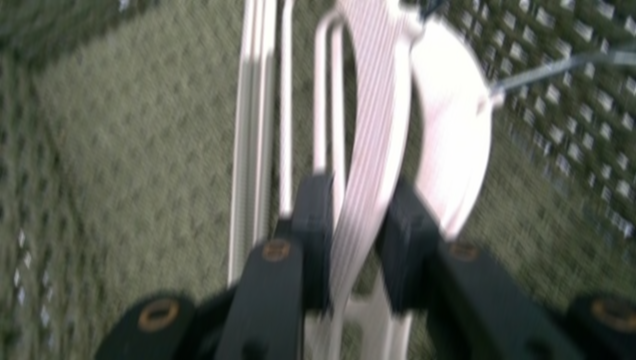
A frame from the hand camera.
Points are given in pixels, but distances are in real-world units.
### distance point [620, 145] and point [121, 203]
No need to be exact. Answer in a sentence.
They're about 10 inches apart.

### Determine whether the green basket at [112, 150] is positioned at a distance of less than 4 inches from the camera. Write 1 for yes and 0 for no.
0

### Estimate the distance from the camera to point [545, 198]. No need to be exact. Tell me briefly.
Somewhere near 7 inches.

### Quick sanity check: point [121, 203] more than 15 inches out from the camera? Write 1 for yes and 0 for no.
0

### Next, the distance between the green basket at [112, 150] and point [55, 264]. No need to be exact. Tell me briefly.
3 inches

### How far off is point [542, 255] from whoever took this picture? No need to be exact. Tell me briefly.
Around 7 inches.

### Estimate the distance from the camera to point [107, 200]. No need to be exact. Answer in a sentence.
I'd say 8 inches.

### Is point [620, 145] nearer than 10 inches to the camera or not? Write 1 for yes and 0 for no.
1

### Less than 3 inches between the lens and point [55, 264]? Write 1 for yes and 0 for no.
0

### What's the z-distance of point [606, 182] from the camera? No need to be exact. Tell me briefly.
6 inches or so.

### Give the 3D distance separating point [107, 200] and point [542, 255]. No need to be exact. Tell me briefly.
roughly 10 inches

